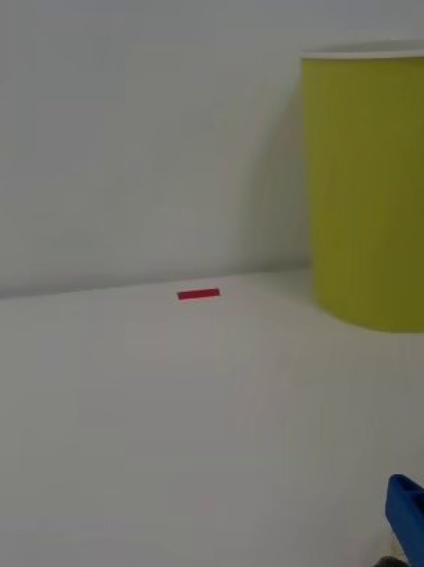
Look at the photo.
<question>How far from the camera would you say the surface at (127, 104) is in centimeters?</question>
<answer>55.6 centimeters</answer>
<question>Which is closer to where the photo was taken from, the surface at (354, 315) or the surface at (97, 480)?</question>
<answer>The surface at (97, 480)</answer>
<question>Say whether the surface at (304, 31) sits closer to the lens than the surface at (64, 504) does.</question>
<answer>No</answer>
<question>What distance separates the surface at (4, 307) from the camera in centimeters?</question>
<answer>60.6 centimeters</answer>
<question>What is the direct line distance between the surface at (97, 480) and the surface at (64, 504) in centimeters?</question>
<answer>2.7 centimeters</answer>
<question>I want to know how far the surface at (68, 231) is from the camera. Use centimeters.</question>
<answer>60.2 centimeters</answer>
